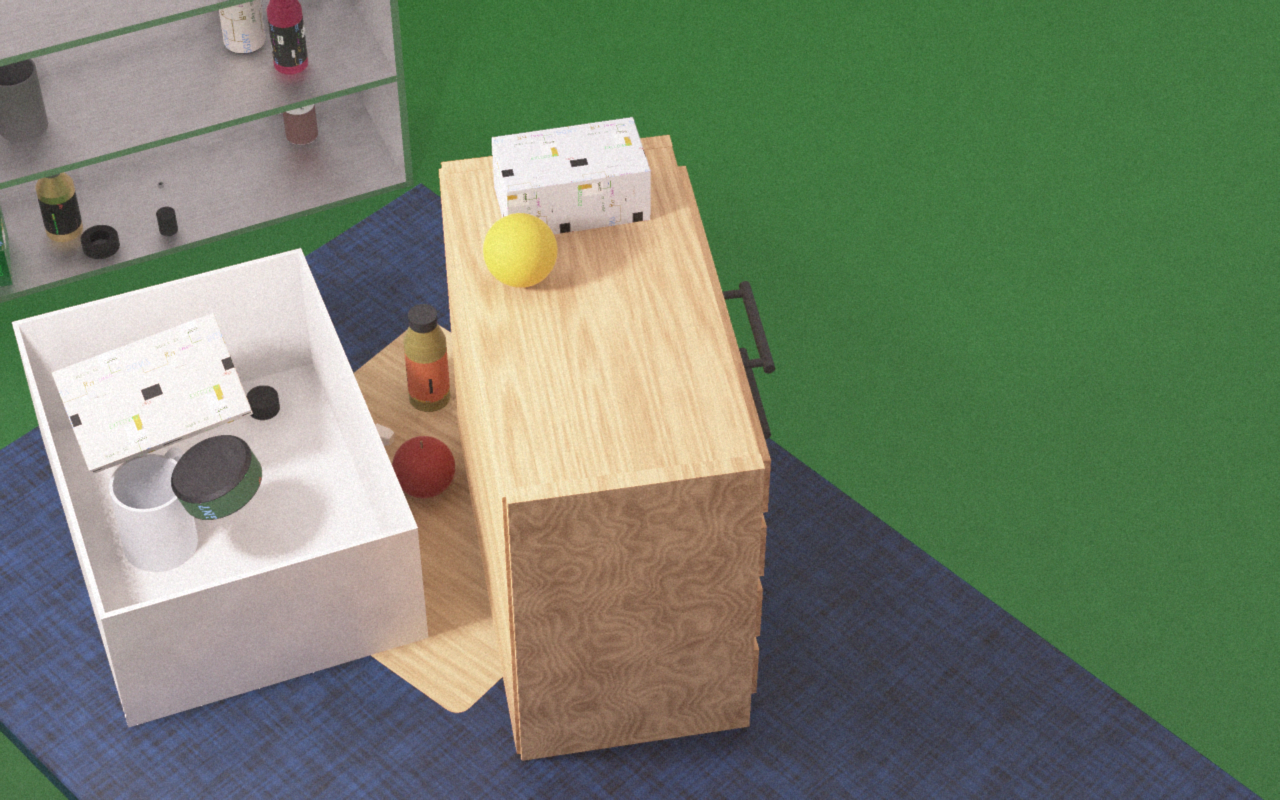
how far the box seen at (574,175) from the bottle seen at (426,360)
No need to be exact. approx. 0.4 metres
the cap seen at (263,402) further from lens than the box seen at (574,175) yep
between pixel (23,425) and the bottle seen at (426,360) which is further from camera pixel (23,425)
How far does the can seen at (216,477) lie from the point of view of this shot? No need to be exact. approx. 2.4 metres
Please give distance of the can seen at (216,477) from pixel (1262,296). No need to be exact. approx. 2.1 metres
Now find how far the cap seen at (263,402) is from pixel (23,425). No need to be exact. approx. 1.2 metres
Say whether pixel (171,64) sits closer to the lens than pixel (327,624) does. nope
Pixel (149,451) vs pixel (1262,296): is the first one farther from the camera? nope
